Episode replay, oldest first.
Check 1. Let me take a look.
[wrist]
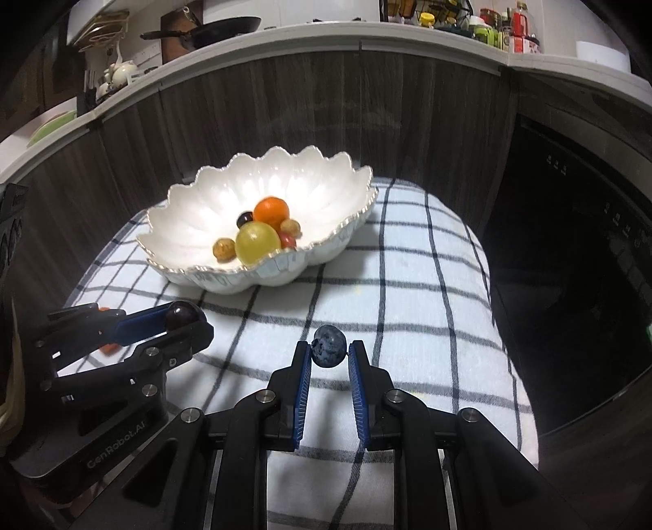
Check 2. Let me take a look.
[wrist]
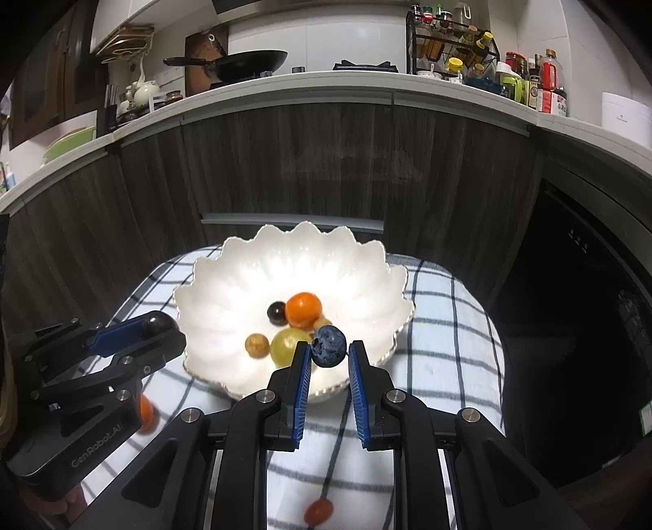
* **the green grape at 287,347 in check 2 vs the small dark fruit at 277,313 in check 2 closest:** The green grape
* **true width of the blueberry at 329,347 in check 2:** 0.017 metres
